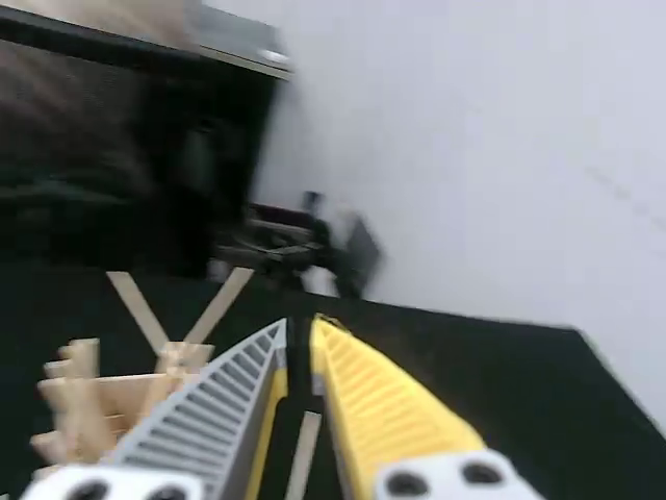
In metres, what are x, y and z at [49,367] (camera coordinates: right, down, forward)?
(-0.260, 0.118, 0.455)

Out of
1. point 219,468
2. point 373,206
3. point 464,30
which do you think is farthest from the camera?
point 373,206

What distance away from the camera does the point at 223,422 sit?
0.09 metres

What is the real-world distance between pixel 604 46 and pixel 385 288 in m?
0.84

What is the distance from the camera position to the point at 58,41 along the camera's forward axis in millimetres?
617

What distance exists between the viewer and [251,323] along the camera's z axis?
594 millimetres

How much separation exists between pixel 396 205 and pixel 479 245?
0.38 meters

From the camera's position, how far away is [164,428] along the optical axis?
0.09m

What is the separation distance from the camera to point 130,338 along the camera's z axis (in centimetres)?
51.4

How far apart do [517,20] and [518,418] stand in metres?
0.86

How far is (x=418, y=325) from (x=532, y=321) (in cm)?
38.0

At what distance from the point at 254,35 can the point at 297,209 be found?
704 mm

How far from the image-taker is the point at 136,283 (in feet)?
1.91

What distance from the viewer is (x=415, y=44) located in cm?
140.1

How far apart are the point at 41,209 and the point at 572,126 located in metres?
0.96

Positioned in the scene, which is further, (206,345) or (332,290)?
(332,290)

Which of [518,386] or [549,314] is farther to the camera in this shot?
[549,314]

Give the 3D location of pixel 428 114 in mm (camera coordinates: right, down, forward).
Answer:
(299, -364, 1323)

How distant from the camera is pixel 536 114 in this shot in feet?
3.24

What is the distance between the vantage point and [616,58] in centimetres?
83.1

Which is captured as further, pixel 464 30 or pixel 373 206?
pixel 373 206

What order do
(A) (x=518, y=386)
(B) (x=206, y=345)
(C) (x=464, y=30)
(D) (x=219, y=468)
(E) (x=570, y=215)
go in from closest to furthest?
(D) (x=219, y=468), (B) (x=206, y=345), (A) (x=518, y=386), (E) (x=570, y=215), (C) (x=464, y=30)

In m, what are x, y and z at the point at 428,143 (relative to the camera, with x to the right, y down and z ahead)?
(0.297, -0.281, 1.315)
